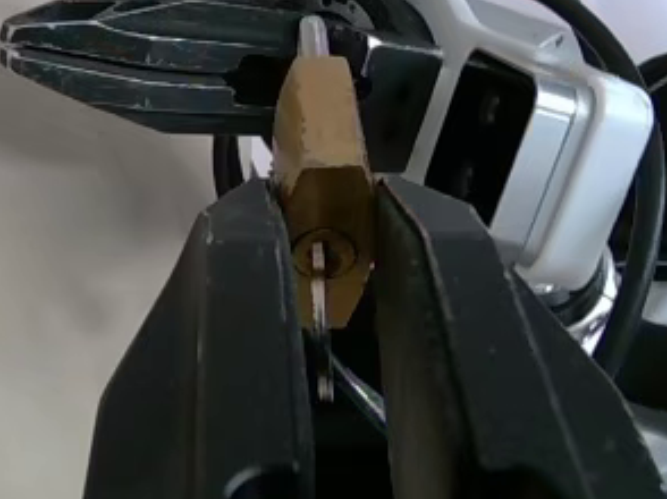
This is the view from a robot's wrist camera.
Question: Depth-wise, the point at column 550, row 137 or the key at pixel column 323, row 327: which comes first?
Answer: Should be the key at pixel column 323, row 327.

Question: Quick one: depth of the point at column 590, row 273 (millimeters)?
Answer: 185 mm.

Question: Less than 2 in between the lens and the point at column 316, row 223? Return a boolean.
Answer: false

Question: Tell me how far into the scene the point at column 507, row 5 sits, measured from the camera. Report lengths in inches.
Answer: Approximately 8.4 in.

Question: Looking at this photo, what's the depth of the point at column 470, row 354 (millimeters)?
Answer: I'd say 71 mm.

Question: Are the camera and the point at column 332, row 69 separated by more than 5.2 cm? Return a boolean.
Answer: true

